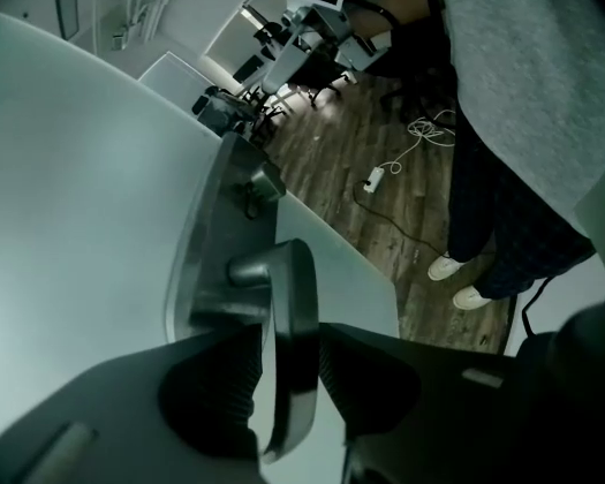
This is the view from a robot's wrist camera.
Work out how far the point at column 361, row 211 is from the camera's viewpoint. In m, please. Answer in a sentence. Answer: The z-distance from the camera to the point at column 361, row 211 is 1.16 meters.
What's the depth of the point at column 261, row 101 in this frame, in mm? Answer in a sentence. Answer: From where the picture was taken, the point at column 261, row 101 is about 2096 millimeters away.
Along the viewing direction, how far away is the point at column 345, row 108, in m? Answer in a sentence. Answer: The depth of the point at column 345, row 108 is 1.59 meters.
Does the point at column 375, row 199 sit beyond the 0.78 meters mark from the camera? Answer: Yep
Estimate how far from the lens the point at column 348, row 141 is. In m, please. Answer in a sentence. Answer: Measured from the camera, the point at column 348, row 141 is 1.43 meters away.
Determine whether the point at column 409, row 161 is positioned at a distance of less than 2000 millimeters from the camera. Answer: Yep
